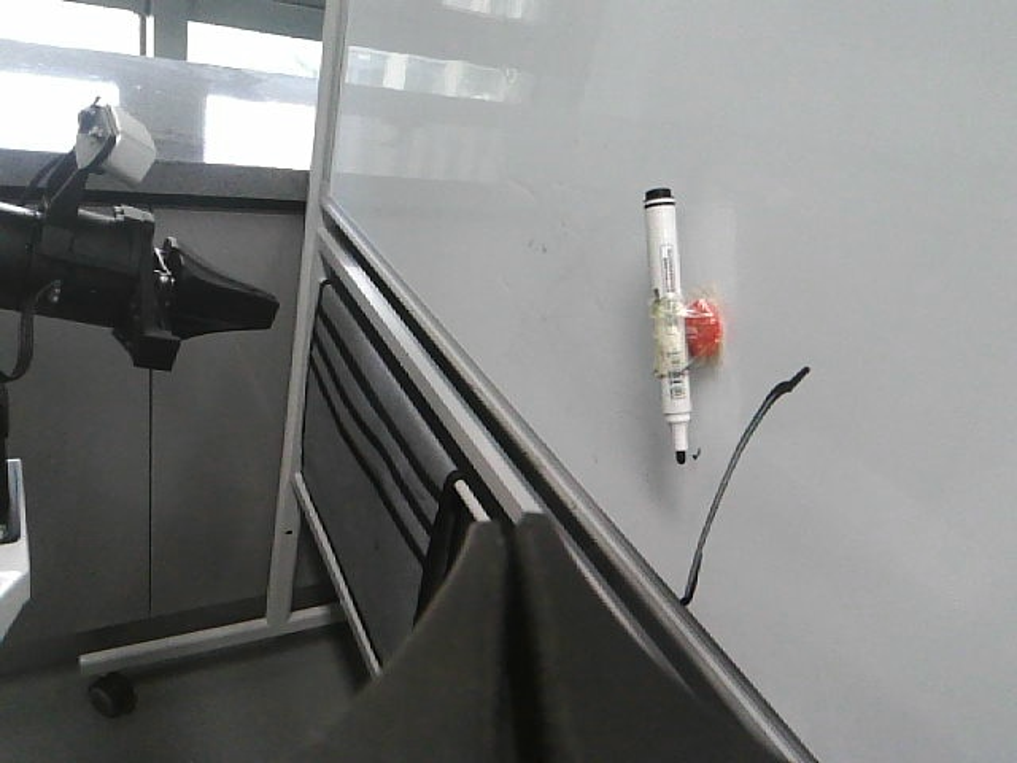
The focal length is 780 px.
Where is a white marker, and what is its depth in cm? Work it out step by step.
Position in the image: (661, 221)
Opposite edges: (659, 190), (679, 462)
Apparent size = sqrt((679 - 659)**2 + (462 - 190)**2) = 273 px
Real size ~ 13.8 cm
Depth = focal length * real size / apparent size = 780 * 13.8 / 273 = 39.4 cm
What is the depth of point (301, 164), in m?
1.000
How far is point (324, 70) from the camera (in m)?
0.895
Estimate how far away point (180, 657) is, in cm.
131.0
